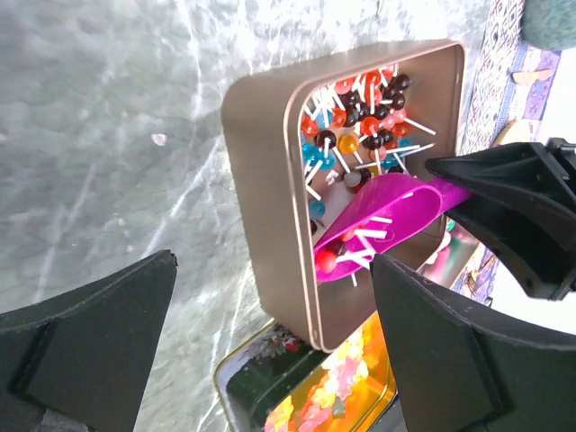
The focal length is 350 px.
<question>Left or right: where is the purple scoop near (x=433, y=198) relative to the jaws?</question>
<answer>That's right.</answer>
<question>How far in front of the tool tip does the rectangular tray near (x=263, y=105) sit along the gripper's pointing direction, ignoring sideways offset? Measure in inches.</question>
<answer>Roughly 2.9 inches.</answer>
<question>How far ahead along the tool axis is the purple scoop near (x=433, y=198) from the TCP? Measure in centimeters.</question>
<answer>Looks like 9.2 centimeters.</answer>
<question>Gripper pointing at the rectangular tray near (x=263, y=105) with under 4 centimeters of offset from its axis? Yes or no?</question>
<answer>yes</answer>
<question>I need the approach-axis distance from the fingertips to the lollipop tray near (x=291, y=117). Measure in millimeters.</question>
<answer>I'd say 60 millimeters.</answer>
